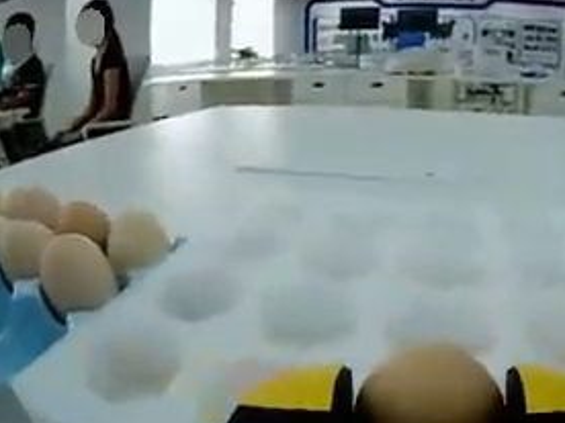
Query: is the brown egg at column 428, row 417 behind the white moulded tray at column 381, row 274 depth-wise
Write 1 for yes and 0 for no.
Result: 0
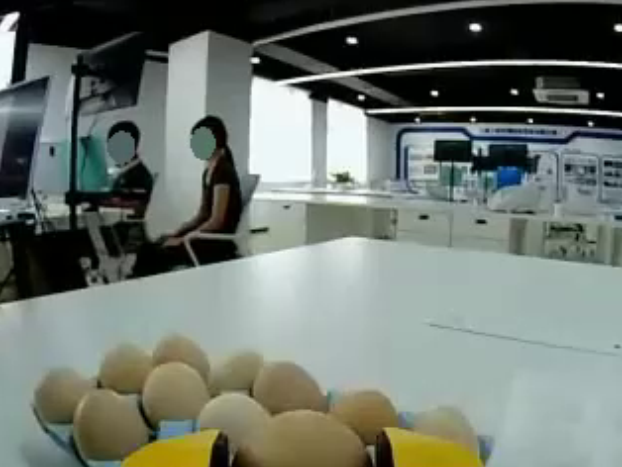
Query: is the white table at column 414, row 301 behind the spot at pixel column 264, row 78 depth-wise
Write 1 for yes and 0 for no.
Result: 0
